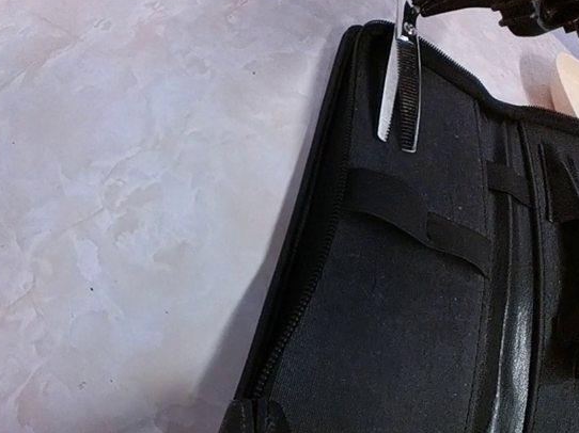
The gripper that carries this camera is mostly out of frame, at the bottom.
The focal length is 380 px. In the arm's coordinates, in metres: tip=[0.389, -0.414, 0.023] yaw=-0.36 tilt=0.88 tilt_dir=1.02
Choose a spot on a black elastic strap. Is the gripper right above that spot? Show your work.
Black elastic strap: at (377, 194)
Spot straight below the gripper: (244, 413)
Error right in the picture ≈ 0.052 m
Error up in the picture ≈ 0.077 m
Picture right, in the arm's axes = (cos(yaw), sin(yaw)) = (cos(-0.36), sin(-0.36)) = (0.936, -0.352)
Picture up, in the arm's axes = (-sin(yaw), cos(yaw)) = (0.352, 0.936)
Move = error right * picture right + error up * picture up = 0.052 * (0.936, -0.352) + 0.077 * (0.352, 0.936) = (0.076, 0.054) m
New position = tip + move = (0.389, -0.414) + (0.076, 0.054) = (0.465, -0.360) m
Distance to move = sqrt(0.076^2 + 0.054^2) = 0.093 m
Lined up (within 0.02 m)? 0.093 >= 0.02, so no
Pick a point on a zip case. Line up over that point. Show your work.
Zip case: at (420, 356)
Spot straight below the gripper: (244, 413)
Error right in the picture ≈ 0.066 m
Error up in the picture ≈ 0.015 m
Picture right, in the arm's axes = (cos(yaw), sin(yaw)) = (cos(-0.36), sin(-0.36)) = (0.936, -0.352)
Picture up, in the arm's axes = (-sin(yaw), cos(yaw)) = (0.352, 0.936)
Move = error right * picture right + error up * picture up = 0.066 * (0.936, -0.352) + 0.015 * (0.352, 0.936) = (0.067, -0.009) m
New position = tip + move = (0.389, -0.414) + (0.067, -0.009) = (0.456, -0.423) m
Distance to move = sqrt(0.067^2 + (-0.009)^2) = 0.068 m
Lined up before moving (within 0.02 m)? 0.068 >= 0.02, so no
